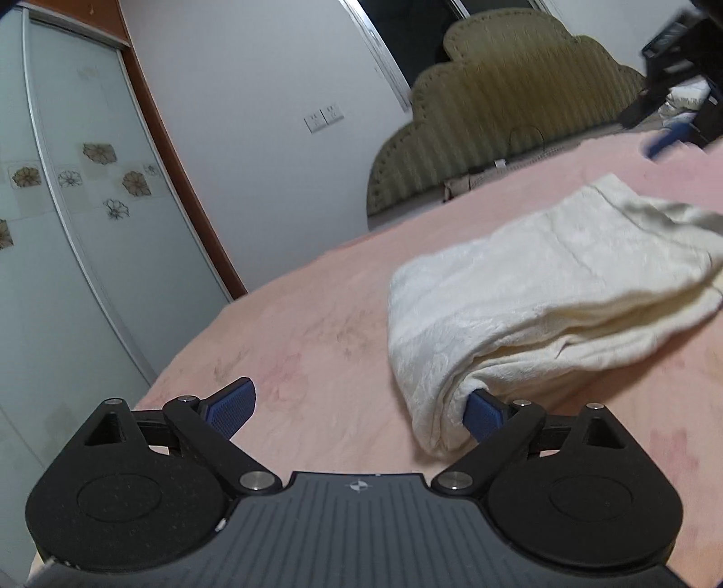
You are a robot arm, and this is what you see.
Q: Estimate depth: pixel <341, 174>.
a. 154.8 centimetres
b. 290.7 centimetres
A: a
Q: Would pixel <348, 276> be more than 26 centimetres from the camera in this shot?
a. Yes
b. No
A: a
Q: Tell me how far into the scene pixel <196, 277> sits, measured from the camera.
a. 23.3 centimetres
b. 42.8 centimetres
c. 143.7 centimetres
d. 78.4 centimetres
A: c
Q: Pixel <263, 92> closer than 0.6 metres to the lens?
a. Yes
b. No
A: b
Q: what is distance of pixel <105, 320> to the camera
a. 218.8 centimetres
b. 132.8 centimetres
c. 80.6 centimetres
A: c
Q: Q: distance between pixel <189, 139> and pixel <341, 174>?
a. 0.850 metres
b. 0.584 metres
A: a
